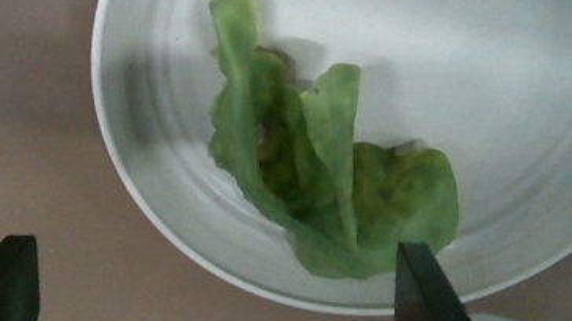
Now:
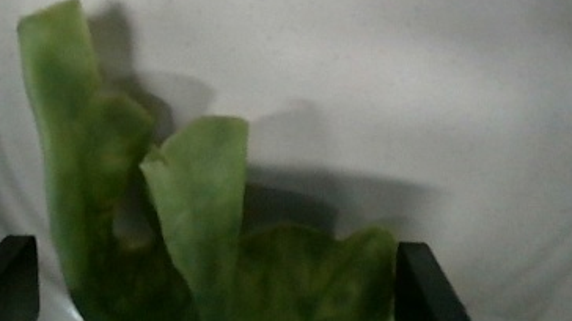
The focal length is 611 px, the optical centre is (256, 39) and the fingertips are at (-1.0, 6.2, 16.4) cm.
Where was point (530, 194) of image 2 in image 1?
[528, 126]
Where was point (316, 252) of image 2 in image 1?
[388, 161]
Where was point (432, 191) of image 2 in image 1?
[465, 122]
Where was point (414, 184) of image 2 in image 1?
[453, 118]
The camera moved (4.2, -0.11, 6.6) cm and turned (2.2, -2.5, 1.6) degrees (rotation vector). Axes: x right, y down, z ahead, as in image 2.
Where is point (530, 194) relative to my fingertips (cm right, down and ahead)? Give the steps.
Same point in image 1: (528, 126)
Lens distortion: small
Corrected for the turn = (528, 126) rotated by (-2.2, 2.5, -1.6) degrees = (565, 144)
Shift in y = 144 − 194 = -50 px
Pixels from centre = 144 − 39 = 105 px
Depth = (focal length × move down − pixels from centre × move ahead) ÷ shift = (611 × (-0.11) − 105 × 6.6) ÷ (-50) = (-67.21 − 693) ÷ (-50) = -760.21 ÷ (-50) = 15.2 cm
Right of the camera = (x − centre x) × depth ÷ focal length = (530 − 256) × 15.2 ÷ 611 = 6.8 cm
Down from the camera = (y − centre y) × depth ÷ focal length = (194 − 39) × 15.2 ÷ 611 = 3.9 cm
Offset = (right, down, depth) − fingertips = (6.8, 3.9, 15.2) − (-1.0, 6.2, 16.4) = (7.8, -2.3, -1.2) cm
Is that point where the fingertips would close? no
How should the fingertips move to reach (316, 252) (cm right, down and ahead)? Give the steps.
Same point in image 1: (388, 161)
Lens distortion: small
Corrected for the turn = (388, 161) rotated by (-2.2, 2.5, -1.6) degrees = (421, 183)
Shift in x = 421 − 316 = 105 px
Pixels from centre = 421 − 256 = 165 px
Depth = (focal length × move right − pixels from centre × move ahead) ÷ shift = (611 × 4.2 − 165 × 6.6) ÷ 105 = (2566.2 − 1089) ÷ 105 = 1477.2 ÷ 105 = 14.1 cm
Right of the camera = (x − centre x) × depth ÷ focal length = (316 − 256) × 14.1 ÷ 611 = 1.4 cm
Down from the camera = (y − centre y) × depth ÷ focal length = (252 − 39) × 14.1 ÷ 611 = 4.9 cm
Offset = (right, down, depth) − fingertips = (1.4, 4.9, 14.1) − (-1.0, 6.2, 16.4) = (2.4, -1.3, -2.3) cm
Is that point where the fingertips would close? maybe
